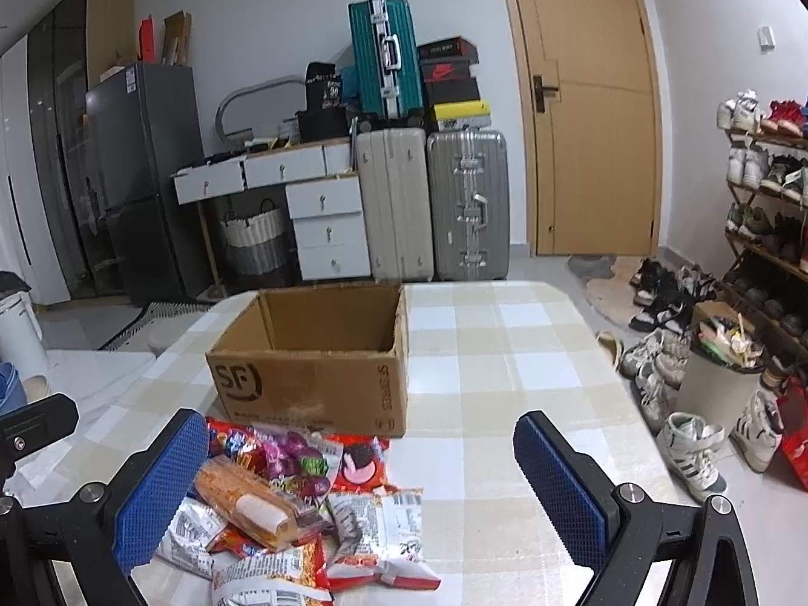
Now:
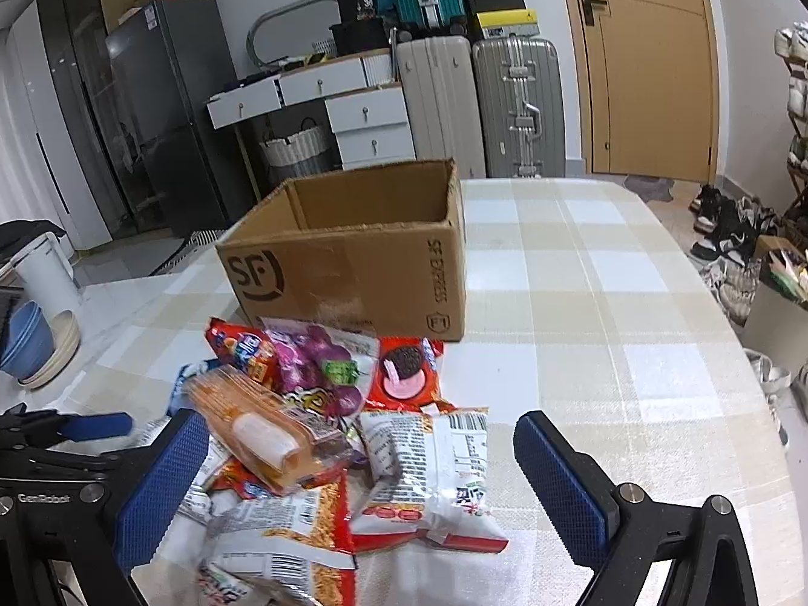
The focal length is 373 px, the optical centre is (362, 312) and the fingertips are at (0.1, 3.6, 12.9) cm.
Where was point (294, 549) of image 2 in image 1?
[290, 587]
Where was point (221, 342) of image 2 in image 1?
[214, 437]
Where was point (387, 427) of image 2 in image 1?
[348, 504]
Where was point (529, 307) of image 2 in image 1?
[459, 407]
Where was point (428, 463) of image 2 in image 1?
[379, 528]
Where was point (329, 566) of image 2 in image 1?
[315, 598]
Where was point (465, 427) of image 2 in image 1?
[405, 503]
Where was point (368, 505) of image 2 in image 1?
[338, 557]
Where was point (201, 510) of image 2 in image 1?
[205, 566]
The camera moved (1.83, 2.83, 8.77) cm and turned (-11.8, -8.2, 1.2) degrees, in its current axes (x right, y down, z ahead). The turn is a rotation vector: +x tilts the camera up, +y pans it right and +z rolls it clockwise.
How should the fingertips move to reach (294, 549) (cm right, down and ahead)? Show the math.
Same point in image 1: (290, 587)
Lens distortion: too large to triangulate
Depth by eye ≈ 15.0 cm
Right of the camera ≈ -3.2 cm
Down from the camera ≈ 11.3 cm
Offset = (right, down, depth) − fingertips = (-3.2, 11.3, 15.0) − (0.1, 3.6, 12.9) = (-3.3, 7.7, 2.1) cm
Would closing now pinch that exact spot? no
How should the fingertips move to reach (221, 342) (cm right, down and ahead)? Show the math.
Same point in image 1: (214, 437)
Lens distortion: too large to triangulate
Depth by eye ≈ 28.3 cm
Right of the camera ≈ -11.3 cm
Down from the camera ≈ 2.4 cm
Offset = (right, down, depth) − fingertips = (-11.3, 2.4, 28.3) − (0.1, 3.6, 12.9) = (-11.4, -1.2, 15.4) cm
Would closing now pinch that exact spot? no
